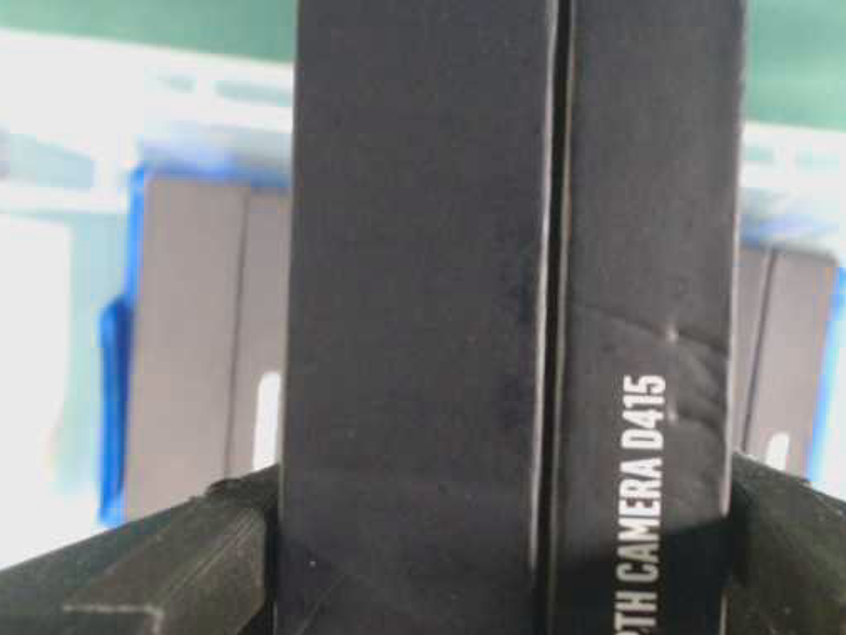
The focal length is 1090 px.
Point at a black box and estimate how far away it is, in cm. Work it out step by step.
Location: (412, 401)
Opposite edges: (287, 390), (542, 398)
Apparent size = √((542 − 287)² + (398 − 390)²) = 255 px
True size ≈ 2.5 cm
Depth = focal length × true size ÷ apparent size = 1090 × 2.5 ÷ 255 = 10.7 cm
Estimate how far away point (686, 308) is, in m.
0.11
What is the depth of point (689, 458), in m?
0.11
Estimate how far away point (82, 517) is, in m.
0.42
